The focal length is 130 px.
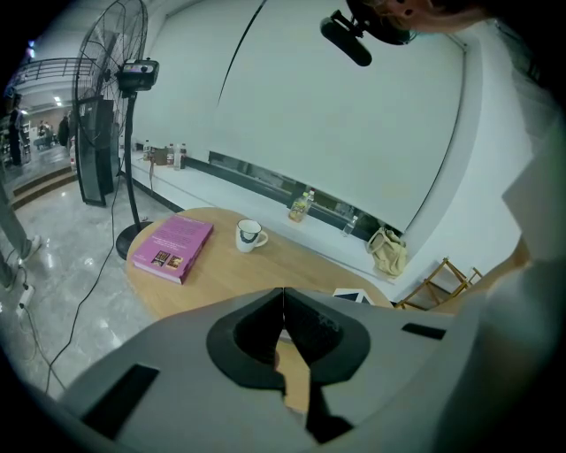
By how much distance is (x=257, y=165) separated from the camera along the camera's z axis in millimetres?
902

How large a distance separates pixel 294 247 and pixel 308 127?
0.737m

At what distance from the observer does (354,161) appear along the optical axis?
74.5cm

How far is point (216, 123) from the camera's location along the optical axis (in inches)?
32.65

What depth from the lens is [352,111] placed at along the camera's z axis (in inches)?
24.11

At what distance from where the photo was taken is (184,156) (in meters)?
1.004

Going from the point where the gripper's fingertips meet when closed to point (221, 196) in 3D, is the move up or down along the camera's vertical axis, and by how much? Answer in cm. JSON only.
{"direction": "up", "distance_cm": 26.0}

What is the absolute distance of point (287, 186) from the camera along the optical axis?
1.109 m

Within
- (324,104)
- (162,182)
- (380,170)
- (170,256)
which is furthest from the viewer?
(162,182)

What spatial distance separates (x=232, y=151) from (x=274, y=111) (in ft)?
1.396

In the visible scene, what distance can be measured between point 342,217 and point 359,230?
0.609 ft

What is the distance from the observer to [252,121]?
2.549 ft

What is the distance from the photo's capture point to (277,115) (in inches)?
28.63

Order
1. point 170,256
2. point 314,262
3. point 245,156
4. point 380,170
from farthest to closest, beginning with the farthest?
point 245,156, point 380,170, point 314,262, point 170,256

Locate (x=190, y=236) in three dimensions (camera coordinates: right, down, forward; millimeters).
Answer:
(-292, 34, 369)

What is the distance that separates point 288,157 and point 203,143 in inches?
29.53

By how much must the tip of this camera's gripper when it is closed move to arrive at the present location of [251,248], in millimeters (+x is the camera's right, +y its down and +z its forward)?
(-115, 21, 325)

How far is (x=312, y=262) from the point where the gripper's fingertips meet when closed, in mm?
418

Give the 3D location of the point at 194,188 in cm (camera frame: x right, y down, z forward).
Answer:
(-70.1, -29.7, 91.2)

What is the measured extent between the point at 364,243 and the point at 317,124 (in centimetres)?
96.6

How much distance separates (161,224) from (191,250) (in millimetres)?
188

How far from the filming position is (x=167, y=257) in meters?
0.281

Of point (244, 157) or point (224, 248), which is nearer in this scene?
point (224, 248)

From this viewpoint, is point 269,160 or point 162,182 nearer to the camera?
point 269,160

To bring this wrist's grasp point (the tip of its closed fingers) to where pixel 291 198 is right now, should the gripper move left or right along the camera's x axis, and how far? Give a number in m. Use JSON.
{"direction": "right", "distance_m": 0.051}

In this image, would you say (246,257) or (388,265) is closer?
(246,257)

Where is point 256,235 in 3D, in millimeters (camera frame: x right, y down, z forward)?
(-84, 30, 399)
